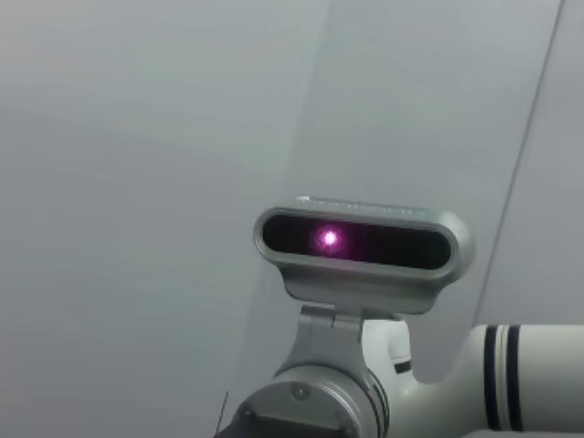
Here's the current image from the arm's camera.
distance camera to the point at (80, 10):
85 centimetres
the point at (277, 75) distance to camera:
89 centimetres
camera depth of the point at (385, 72):
147 centimetres
